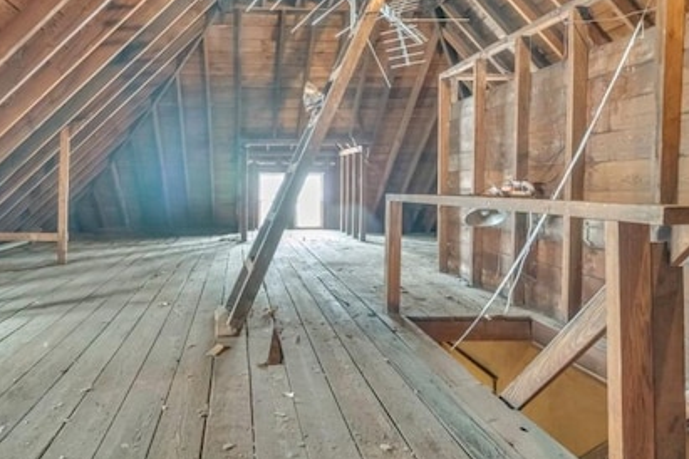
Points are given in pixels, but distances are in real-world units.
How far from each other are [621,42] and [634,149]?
2.12 ft

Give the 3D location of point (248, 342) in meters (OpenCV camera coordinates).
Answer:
(-0.55, 0.62, 2.56)

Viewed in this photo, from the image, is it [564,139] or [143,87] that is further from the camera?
[143,87]

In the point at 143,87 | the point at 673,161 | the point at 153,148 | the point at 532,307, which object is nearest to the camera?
the point at 673,161

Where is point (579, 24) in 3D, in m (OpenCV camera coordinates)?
(1.41, -1.28, 3.05)

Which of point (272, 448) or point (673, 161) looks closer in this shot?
point (272, 448)

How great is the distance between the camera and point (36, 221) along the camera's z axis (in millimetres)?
6461

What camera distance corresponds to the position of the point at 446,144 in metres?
4.56

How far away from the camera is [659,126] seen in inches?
94.4

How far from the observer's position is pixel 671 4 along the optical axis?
2343 mm

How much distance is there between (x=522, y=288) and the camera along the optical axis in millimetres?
3735

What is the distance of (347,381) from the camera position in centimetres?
216

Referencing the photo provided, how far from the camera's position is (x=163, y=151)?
717cm

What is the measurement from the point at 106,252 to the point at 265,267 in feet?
13.7

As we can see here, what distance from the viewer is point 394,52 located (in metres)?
6.59

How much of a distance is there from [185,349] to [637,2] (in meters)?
3.75

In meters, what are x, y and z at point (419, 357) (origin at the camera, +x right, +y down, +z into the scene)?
(0.35, 0.64, 2.49)

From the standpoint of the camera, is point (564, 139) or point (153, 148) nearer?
point (564, 139)

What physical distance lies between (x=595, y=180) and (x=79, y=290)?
387 centimetres

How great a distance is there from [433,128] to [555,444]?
6.26m

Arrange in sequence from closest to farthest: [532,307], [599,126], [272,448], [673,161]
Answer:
[272,448] → [673,161] → [599,126] → [532,307]

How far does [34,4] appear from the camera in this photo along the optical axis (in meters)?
2.35

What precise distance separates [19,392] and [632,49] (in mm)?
3614
